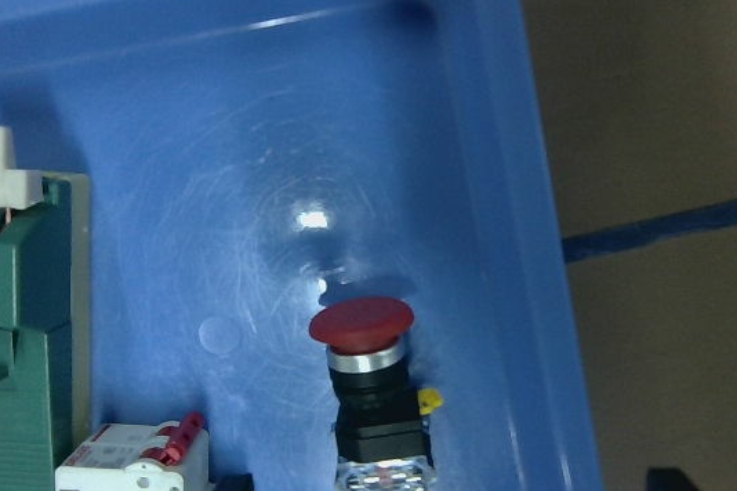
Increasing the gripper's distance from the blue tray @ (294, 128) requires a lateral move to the right.
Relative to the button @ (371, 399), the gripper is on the right.
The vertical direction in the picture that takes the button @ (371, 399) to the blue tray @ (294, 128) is up.
